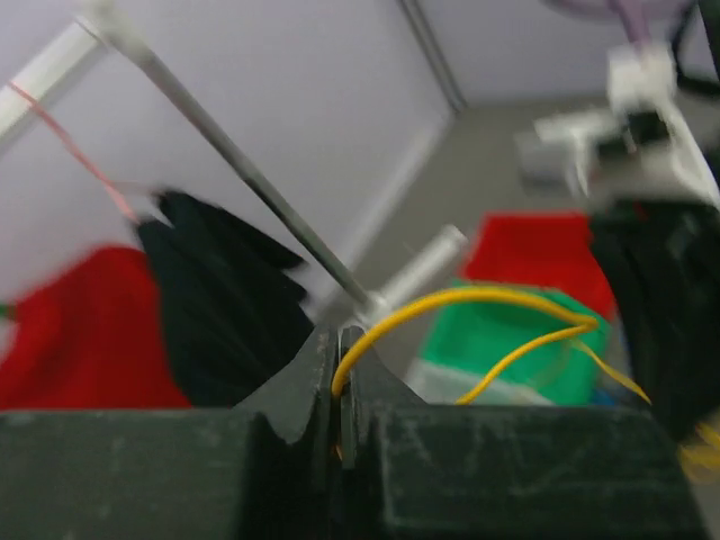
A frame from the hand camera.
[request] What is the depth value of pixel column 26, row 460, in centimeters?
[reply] Pixel column 26, row 460 sits 3.1cm from the camera.
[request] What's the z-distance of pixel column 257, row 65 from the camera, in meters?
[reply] Relative to the camera, pixel column 257, row 65 sits at a depth of 0.761m.
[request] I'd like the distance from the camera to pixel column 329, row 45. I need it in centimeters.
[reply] Pixel column 329, row 45 has a depth from the camera of 84.5cm.
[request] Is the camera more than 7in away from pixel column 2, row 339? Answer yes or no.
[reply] yes
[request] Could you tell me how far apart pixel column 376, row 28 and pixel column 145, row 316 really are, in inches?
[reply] From pixel column 376, row 28 to pixel column 145, row 316 it is 27.0in.
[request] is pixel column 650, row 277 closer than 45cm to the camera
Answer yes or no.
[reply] yes
